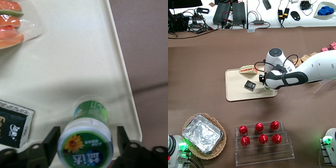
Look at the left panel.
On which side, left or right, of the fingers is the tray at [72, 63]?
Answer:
For the tray at [72, 63], it's left.
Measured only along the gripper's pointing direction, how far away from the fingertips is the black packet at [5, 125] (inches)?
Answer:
About 1.0 in.
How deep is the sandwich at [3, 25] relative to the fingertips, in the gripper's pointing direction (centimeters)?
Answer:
1.8 cm in the pointing direction.
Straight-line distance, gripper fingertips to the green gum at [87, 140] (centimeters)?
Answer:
Estimated at 3.2 cm.
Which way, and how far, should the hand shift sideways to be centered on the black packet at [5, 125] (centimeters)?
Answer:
Just about 11.6 cm to the left.
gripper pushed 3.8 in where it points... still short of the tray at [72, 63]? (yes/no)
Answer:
No.
